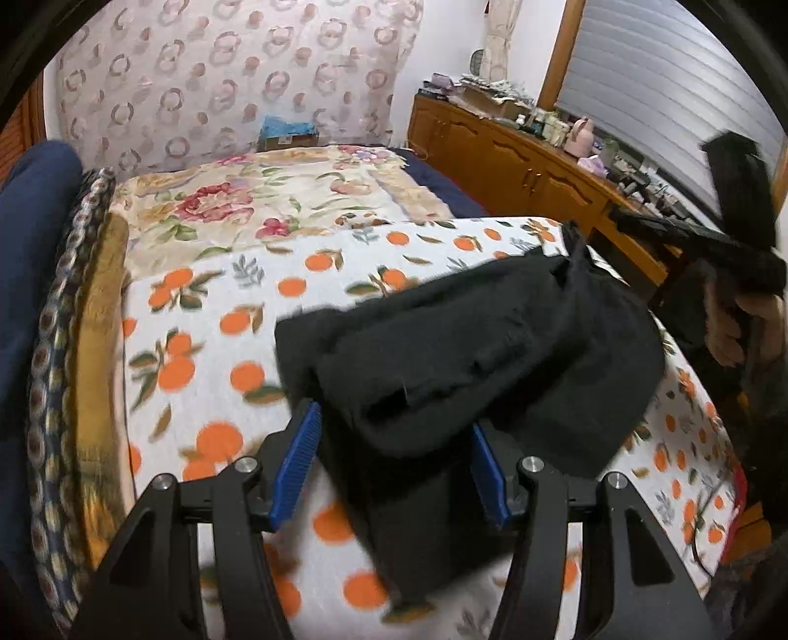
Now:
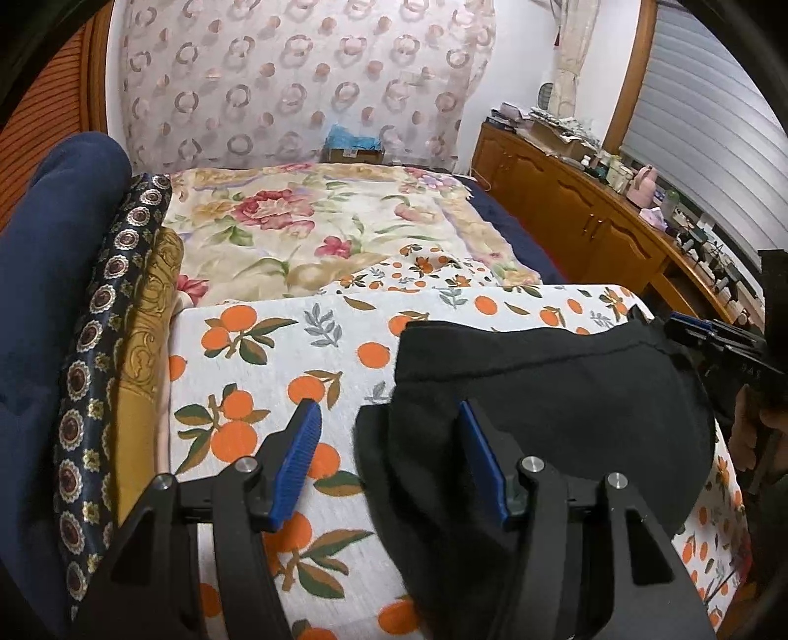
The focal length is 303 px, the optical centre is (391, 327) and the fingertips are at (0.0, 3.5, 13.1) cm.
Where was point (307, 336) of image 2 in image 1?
[235, 281]
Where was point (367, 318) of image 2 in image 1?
[286, 259]
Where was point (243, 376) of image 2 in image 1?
[182, 321]
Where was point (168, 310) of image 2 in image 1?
[118, 276]
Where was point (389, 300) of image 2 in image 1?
[306, 243]
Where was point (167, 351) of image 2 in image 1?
[120, 314]
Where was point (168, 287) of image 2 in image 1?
[117, 257]
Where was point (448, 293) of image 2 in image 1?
[361, 232]
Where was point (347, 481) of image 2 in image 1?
[272, 390]
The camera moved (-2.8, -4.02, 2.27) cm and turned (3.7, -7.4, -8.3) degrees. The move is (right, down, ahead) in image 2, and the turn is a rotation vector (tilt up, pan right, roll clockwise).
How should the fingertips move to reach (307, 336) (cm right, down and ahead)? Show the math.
In image 1: (235, 281)
Lens distortion: too large to triangulate
Depth ≈ 19.1 cm
Right of the camera = (x - centre x) · depth / focal length = (307 - 391) · 19.1 / 303 = -5.3 cm
Down from the camera = (y - centre y) · depth / focal length = (336 - 327) · 19.1 / 303 = 0.6 cm
From the fingertips = (right, down, depth) - fingertips = (-5.3, 0.6, 19.1) - (0.0, 3.5, 13.1) = (-5.3, -2.9, 6.0) cm
Would the fingertips close on that exact spot? no
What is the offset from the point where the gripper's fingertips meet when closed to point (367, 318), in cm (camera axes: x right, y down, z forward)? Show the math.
In image 1: (286, 259)
Lens distortion: too large to triangulate
Depth ≈ 20.9 cm
Right of the camera = (x - centre x) · depth / focal length = (367 - 391) · 20.9 / 303 = -1.7 cm
Down from the camera = (y - centre y) · depth / focal length = (318 - 327) · 20.9 / 303 = -0.6 cm
From the fingertips = (right, down, depth) - fingertips = (-1.7, -0.6, 20.9) - (0.0, 3.5, 13.1) = (-1.7, -4.1, 7.8) cm
Would the fingertips close on that exact spot? no
